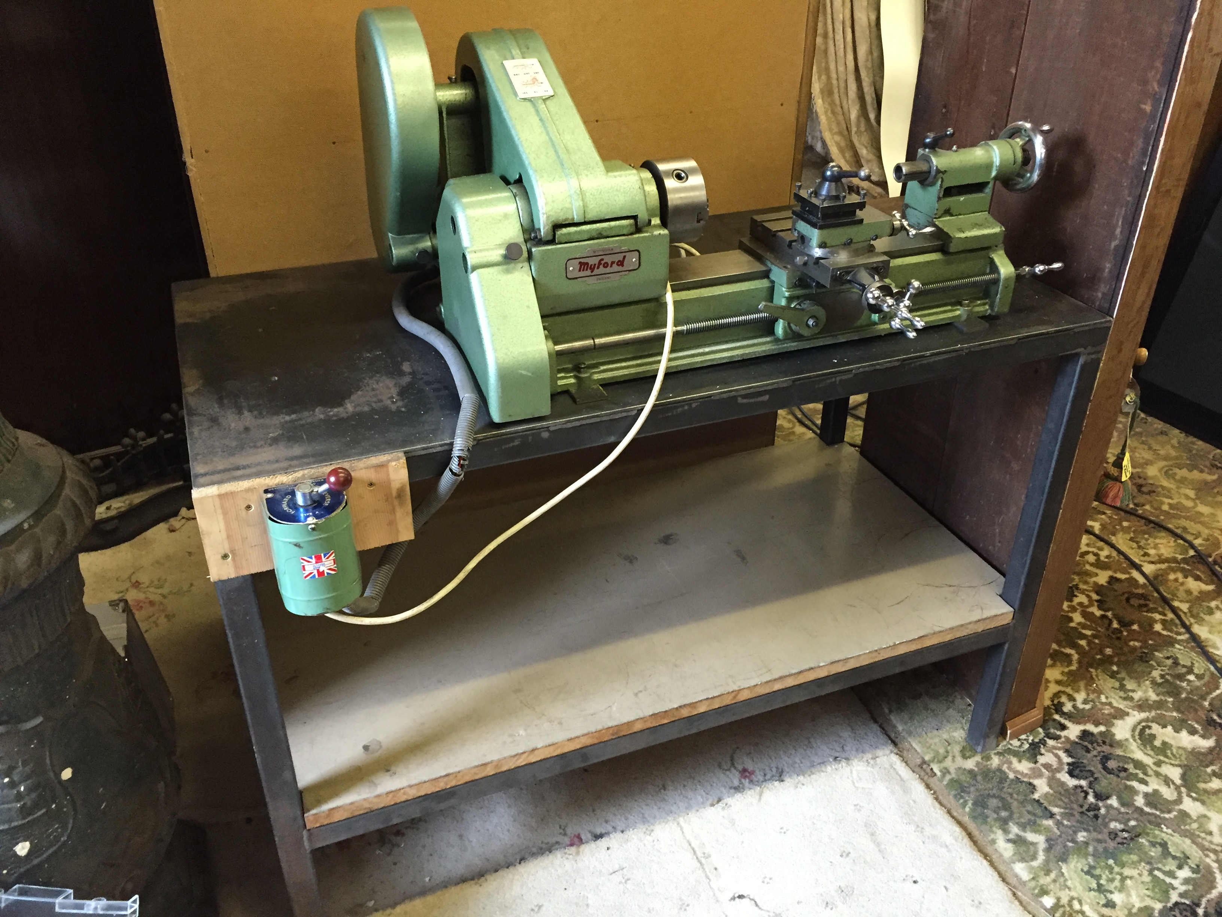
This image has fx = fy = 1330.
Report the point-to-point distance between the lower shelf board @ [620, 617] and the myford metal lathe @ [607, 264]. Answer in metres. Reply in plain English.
The estimated distance from the myford metal lathe @ [607, 264] to the lower shelf board @ [620, 617] is 0.65 metres.
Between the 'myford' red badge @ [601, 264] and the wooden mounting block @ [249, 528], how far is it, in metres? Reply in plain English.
As the crow flies, the wooden mounting block @ [249, 528] to the 'myford' red badge @ [601, 264] is 0.51 metres.
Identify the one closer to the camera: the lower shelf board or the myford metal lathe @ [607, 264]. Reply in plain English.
When the lower shelf board and the myford metal lathe @ [607, 264] are compared by distance to the camera, the closer is the myford metal lathe.
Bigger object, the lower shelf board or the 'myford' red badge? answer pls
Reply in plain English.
Between the 'myford' red badge and the lower shelf board, the bigger item is the lower shelf board.
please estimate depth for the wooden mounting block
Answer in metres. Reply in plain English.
The camera is separated from the wooden mounting block by 1.48 metres.
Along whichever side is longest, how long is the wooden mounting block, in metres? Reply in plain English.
The length of the wooden mounting block is about 0.24 metres.
